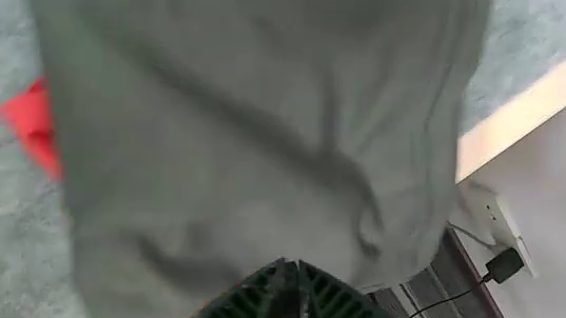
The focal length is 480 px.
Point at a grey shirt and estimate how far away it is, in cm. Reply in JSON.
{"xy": [264, 121], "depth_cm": 22.5}
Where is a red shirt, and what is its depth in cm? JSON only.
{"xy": [32, 125], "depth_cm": 20.4}
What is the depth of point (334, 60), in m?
0.224
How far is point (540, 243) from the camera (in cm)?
65.0
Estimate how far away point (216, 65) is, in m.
0.213
